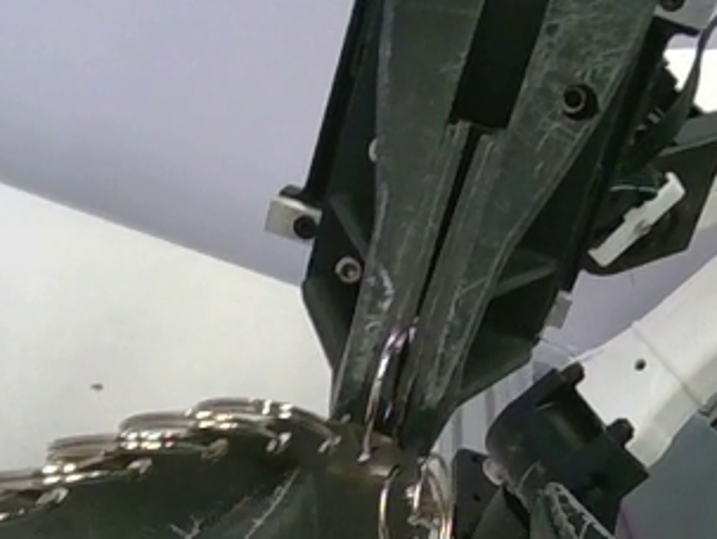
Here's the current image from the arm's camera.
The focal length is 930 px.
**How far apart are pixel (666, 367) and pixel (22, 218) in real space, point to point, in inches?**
My estimate is 19.1 inches.

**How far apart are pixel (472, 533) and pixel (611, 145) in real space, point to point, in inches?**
My estimate is 16.5 inches.

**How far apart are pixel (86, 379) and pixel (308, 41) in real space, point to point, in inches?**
My estimate is 12.0 inches.

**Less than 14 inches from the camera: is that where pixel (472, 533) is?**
No.

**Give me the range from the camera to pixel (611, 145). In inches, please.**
The depth is 8.5 inches.

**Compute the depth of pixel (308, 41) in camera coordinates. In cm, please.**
It's roughly 73.7 centimetres from the lens.

